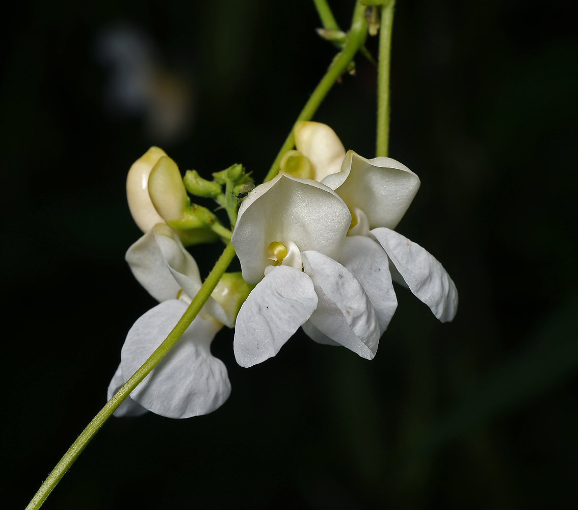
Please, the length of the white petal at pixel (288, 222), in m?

0.013m.

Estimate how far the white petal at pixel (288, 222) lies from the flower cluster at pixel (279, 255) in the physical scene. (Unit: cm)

0.4cm.

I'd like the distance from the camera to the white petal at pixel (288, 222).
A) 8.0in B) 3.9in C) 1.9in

B)

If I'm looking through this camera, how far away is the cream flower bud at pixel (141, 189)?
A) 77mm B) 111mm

B)

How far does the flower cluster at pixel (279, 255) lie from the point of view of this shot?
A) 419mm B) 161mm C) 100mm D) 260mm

C)

